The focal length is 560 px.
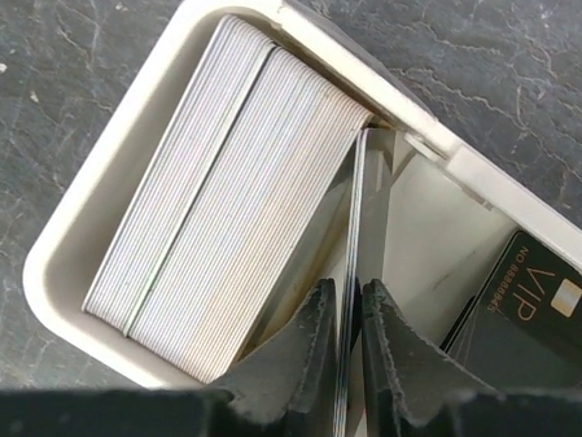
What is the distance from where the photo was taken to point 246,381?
0.271 ft

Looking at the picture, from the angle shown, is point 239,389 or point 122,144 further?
point 122,144

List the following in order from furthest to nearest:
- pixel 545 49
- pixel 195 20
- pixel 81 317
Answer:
pixel 545 49 → pixel 81 317 → pixel 195 20

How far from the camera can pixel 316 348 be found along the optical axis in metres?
0.10

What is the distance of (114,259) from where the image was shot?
0.486 feet

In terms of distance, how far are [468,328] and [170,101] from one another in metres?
0.12

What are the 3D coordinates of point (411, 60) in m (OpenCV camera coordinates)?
(0.041, -0.053, 0.184)

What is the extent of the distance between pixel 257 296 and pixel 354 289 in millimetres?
29

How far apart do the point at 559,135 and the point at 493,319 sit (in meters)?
0.07

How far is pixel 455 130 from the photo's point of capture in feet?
0.61

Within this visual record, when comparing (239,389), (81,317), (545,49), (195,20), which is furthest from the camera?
(545,49)

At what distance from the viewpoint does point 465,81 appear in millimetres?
183

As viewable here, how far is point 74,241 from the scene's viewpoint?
0.478 feet

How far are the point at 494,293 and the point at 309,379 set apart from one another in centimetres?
11.5

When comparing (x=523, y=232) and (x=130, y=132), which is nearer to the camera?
(x=130, y=132)

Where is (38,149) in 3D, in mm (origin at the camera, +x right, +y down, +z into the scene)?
(-85, -23, 202)

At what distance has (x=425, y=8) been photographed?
180mm

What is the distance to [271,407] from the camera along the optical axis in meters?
0.07

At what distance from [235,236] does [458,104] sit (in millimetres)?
92

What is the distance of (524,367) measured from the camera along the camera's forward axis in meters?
0.18

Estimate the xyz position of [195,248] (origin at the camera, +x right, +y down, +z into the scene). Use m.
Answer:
(-0.024, 0.008, 0.146)

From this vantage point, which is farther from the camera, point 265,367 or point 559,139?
point 559,139

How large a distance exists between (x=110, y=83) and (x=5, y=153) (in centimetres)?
4.5
